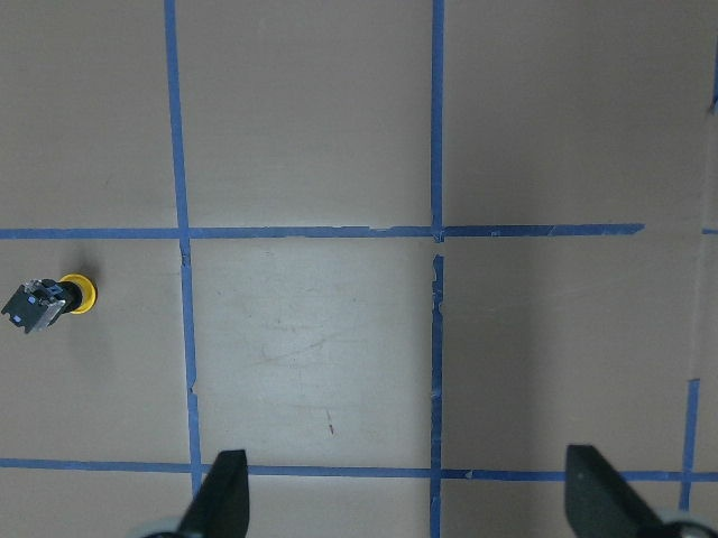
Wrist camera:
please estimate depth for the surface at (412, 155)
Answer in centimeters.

46.3

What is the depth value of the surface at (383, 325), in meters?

0.493

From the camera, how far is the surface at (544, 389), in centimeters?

49.5

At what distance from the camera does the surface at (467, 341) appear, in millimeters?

491

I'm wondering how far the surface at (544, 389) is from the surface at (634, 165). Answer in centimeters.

21.8

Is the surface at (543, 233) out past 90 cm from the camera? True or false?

False

